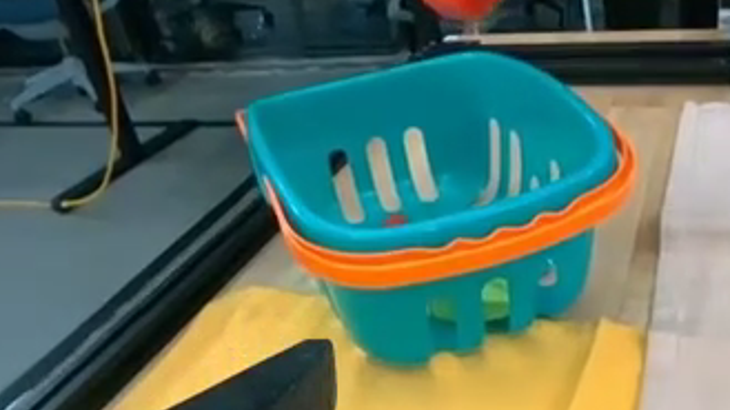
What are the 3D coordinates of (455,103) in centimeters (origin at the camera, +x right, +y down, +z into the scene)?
(6.1, -6.7, 47.7)

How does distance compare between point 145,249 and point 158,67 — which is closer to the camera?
point 145,249

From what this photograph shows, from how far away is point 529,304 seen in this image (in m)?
0.334

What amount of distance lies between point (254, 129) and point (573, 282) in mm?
180

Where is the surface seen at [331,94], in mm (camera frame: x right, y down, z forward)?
(-19, -70, 475)

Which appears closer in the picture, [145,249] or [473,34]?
[473,34]

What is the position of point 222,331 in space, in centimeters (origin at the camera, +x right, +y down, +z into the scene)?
(-7.5, 6.9, 41.0)

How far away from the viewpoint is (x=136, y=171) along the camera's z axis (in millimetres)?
2874

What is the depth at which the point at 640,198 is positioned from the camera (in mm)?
452

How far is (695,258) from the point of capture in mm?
377

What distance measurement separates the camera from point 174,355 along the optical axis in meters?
0.399

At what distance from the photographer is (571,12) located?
0.944 metres

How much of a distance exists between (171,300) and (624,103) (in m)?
0.399

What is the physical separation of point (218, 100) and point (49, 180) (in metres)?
0.840

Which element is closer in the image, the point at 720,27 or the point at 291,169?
the point at 291,169

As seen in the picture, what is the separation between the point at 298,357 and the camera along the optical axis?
0.099 metres

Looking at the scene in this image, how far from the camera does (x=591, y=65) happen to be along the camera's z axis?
0.660 m

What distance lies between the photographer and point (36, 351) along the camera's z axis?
1912 mm

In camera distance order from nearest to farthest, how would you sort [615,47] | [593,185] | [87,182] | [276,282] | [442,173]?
[593,185]
[276,282]
[442,173]
[615,47]
[87,182]

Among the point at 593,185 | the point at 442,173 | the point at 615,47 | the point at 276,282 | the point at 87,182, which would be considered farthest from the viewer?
the point at 87,182

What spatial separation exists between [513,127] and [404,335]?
0.555 ft

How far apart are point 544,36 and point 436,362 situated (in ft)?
1.785

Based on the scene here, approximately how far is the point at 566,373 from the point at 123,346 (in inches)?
8.97
